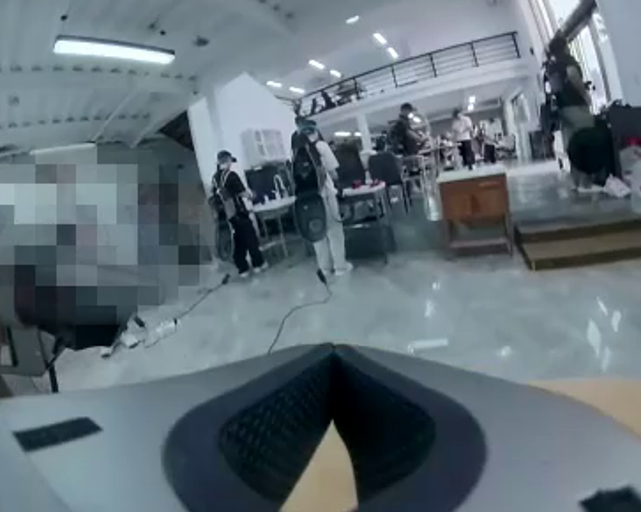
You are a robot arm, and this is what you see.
Is point <481, 223> at a shallower depth than point <550, 253>?
Answer:
no
Is point <472, 318> at a shallower depth than point <188, 325>?
Answer:
yes
dist point <550, 253> to point <456, 246>?
Answer:
0.84 metres
How far off is point <481, 223> from point <269, 23>?
Answer:
2.99 metres
Compute the norm of the vector from point <221, 34> to point <188, 325>.
Answer:
3.09 metres
Tell me how far into the scene point <221, 34> sits, measured from the camera.
Answer:
2.23 metres
